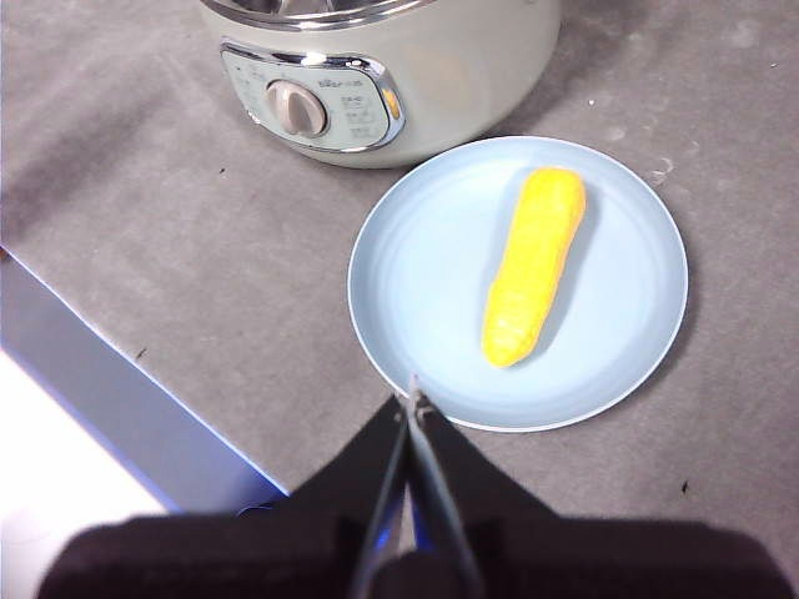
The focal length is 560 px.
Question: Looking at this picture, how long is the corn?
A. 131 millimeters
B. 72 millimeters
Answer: A

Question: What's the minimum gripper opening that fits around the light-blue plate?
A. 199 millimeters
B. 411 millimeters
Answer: A

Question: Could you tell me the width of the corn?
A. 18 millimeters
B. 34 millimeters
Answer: B

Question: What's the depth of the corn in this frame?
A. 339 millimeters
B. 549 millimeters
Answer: A

